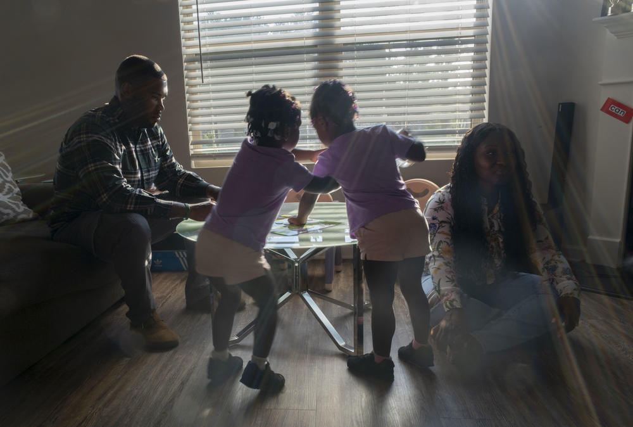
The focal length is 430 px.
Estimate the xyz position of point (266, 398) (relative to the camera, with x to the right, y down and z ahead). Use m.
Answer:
(-0.17, 0.63, 1.45)

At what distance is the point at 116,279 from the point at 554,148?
2897mm

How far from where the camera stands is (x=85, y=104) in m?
3.15

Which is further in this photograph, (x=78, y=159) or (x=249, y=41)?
(x=249, y=41)

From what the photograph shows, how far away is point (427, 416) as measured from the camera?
1.33 m

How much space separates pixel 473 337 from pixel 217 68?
2.55m

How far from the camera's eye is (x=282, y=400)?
4.71ft

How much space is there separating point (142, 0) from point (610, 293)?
11.4 feet

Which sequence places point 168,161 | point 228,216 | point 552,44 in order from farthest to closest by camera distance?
point 552,44, point 168,161, point 228,216

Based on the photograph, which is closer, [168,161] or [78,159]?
[78,159]

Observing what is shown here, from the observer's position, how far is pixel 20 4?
3074 mm

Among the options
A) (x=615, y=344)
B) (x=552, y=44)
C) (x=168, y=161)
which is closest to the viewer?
(x=615, y=344)

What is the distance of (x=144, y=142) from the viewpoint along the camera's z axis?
6.70 ft

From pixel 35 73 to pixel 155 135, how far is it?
69.2 inches

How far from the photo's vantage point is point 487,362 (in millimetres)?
1666

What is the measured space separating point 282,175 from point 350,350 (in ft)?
2.63

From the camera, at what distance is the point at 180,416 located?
136cm

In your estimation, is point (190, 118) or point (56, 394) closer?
point (56, 394)

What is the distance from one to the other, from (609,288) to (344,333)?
1.61m

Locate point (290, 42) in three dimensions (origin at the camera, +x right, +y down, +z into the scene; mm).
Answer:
(-190, -1233, 3080)

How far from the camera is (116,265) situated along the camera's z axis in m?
1.78

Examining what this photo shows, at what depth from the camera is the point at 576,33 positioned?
286 centimetres

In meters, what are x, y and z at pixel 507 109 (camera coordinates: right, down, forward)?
(1.31, -0.71, 2.93)
